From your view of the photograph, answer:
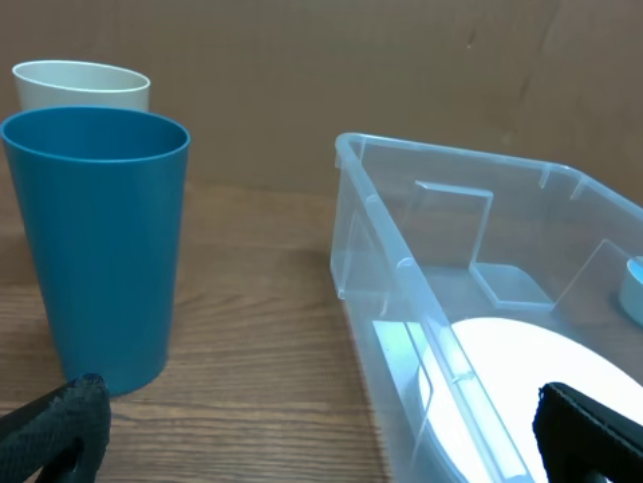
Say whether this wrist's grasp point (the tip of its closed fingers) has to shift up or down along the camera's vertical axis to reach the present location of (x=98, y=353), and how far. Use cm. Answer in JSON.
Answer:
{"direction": "down", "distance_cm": 3.3}

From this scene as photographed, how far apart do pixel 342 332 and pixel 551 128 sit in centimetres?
46.7

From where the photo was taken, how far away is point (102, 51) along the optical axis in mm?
508

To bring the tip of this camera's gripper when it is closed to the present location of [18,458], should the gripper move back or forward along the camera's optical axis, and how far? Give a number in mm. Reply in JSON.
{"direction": "back", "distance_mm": 27}

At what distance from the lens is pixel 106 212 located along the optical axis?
0.693ft

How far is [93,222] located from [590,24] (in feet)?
2.091

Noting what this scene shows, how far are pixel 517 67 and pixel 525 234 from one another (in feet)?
0.775

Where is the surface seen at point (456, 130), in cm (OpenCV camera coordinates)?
(19.0, -15.6, 61.1)

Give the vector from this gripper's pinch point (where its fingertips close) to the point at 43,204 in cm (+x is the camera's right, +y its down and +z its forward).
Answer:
(-13.3, -5.2, 11.2)

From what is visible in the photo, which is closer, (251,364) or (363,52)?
(251,364)

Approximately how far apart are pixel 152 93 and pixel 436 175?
1.176ft

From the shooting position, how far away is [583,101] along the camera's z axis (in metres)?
0.609

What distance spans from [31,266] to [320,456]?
298 mm

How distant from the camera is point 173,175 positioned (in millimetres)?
228

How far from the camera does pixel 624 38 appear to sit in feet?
1.871

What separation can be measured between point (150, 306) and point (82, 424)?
0.185 metres

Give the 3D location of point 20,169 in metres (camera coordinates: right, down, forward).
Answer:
(-0.140, -0.033, 0.202)

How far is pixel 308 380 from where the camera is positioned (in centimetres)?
32.5

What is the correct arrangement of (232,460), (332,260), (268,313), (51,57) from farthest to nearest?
(51,57) > (332,260) > (268,313) > (232,460)

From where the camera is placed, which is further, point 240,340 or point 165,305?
point 240,340

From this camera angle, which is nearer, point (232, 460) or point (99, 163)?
point (99, 163)

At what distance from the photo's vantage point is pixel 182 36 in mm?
511

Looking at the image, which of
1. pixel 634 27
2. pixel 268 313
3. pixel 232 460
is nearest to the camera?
pixel 232 460

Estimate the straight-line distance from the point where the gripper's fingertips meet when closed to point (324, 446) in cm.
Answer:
20.9

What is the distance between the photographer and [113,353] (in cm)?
26.3

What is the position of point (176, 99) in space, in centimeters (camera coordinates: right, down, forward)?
(-18.2, -17.7, 54.6)

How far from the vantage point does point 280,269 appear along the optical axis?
44.9cm
